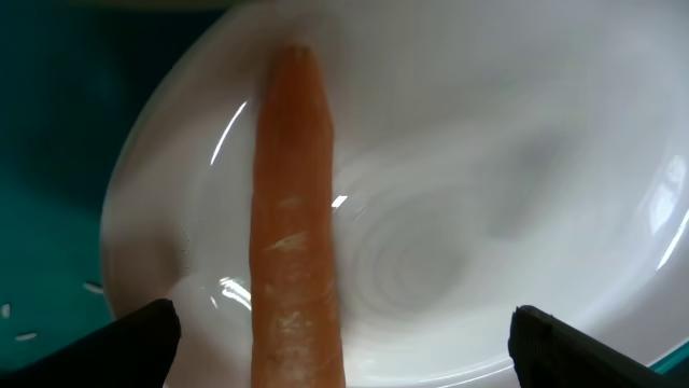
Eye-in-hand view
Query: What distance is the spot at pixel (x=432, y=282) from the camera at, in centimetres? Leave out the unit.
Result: 12.2
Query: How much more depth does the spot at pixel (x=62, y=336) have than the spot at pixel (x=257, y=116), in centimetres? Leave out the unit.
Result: 3.9
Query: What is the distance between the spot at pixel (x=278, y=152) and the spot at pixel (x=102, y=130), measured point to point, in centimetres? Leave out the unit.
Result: 4.4
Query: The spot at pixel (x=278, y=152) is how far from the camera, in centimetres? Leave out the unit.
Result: 7.7
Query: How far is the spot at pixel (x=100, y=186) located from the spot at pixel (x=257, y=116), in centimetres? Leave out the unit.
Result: 4.7
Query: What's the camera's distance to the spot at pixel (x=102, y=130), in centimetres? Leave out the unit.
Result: 8.3
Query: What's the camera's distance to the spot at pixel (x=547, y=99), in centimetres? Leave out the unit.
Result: 8.8
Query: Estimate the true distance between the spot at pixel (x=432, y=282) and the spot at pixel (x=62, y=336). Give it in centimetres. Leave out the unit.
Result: 13.0
